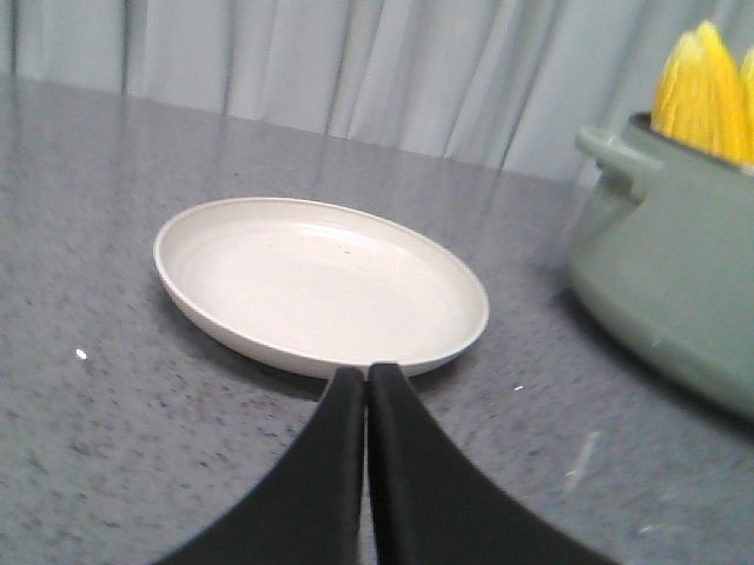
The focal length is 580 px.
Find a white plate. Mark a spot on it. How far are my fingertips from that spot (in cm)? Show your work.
Where the fingertips would meet: at (364, 403), depth ≈ 12.0 cm
White plate: at (319, 283), depth ≈ 36.7 cm
Ahead = object depth - fingertip depth = 36.7 - 12.0 = 24.7 cm
Right of the fingertips ≈ -2.8 cm
Down from the fingertips ≈ -1.5 cm
Straight-line distance = √(ahead² + right² + down²) = √(24.7² + (-2.8)² + (-1.5)²) = 24.9 cm
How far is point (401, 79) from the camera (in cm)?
72.1
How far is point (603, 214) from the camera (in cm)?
38.7
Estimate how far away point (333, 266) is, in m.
0.390
